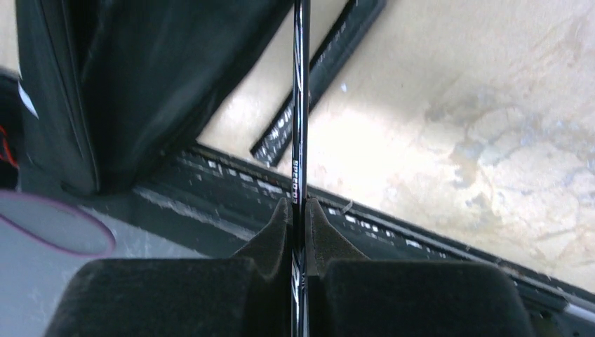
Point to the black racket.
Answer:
(299, 106)

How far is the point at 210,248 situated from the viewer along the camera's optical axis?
335mm

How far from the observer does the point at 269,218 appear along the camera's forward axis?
31.5 centimetres

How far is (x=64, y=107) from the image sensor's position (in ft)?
0.64

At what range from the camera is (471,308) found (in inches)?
1.21

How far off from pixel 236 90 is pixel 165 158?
0.316 feet

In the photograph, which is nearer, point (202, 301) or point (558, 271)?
point (202, 301)

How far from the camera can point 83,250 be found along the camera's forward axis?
361 mm

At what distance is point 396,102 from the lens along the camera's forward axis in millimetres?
257

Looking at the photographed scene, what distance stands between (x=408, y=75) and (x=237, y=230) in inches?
8.72

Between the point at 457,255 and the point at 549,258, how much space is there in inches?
3.41

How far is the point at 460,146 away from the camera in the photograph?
0.867 ft

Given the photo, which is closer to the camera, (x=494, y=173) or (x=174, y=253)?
(x=494, y=173)

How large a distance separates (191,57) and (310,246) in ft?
0.69

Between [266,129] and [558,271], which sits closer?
[266,129]

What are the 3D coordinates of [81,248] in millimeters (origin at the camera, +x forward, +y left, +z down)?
(360, 265, 89)

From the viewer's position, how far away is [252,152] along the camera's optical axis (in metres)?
0.27

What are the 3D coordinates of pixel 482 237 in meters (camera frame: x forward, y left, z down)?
(0.297, -0.176, 0.063)
